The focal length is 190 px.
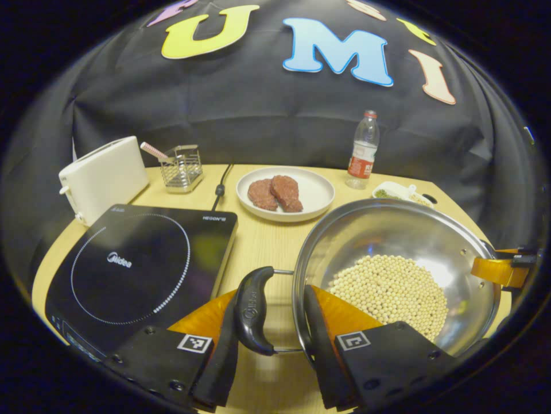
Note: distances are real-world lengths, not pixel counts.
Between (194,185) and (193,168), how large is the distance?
50mm

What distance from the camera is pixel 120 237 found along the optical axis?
197mm

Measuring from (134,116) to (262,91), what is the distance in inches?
18.13

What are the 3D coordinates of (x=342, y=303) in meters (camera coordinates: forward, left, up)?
(0.100, -0.045, -0.072)

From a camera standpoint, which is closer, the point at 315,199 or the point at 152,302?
the point at 152,302

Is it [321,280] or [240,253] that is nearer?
[321,280]

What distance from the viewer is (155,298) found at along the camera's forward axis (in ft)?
0.44

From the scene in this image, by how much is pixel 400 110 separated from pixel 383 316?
65.0 cm

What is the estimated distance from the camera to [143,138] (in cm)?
48.3

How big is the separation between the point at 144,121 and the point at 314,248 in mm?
678

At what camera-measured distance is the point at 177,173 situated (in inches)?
15.77

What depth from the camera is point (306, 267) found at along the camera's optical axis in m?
0.14

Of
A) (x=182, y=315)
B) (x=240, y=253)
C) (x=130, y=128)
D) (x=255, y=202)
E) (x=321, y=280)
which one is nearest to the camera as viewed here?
(x=182, y=315)

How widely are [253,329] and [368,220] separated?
0.651 feet

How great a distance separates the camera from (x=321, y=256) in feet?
0.61

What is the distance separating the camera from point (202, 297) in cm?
14.7

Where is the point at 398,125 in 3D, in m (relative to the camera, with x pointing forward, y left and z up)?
(0.452, -0.413, 0.312)

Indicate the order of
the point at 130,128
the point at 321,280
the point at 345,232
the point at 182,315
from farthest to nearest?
the point at 130,128, the point at 345,232, the point at 321,280, the point at 182,315

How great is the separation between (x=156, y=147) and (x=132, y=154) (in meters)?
0.19

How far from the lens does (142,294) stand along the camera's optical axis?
13.3 cm

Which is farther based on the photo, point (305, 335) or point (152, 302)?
point (152, 302)

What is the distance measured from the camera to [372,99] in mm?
422

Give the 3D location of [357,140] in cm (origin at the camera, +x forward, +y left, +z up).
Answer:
(39.6, -20.3, 18.7)
